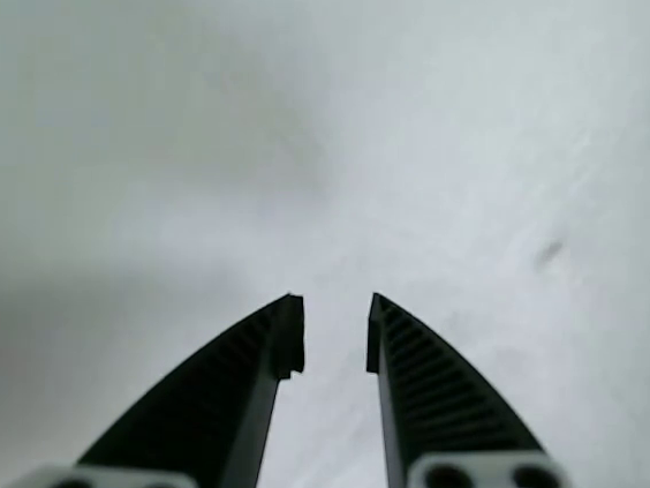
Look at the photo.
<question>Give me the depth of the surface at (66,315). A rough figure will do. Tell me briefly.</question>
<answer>Looks like 16 cm.</answer>
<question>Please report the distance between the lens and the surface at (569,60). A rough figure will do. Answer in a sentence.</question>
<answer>The surface at (569,60) sits about 17 cm away.</answer>
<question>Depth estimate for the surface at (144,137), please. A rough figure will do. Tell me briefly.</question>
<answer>Depth: 16 cm.</answer>
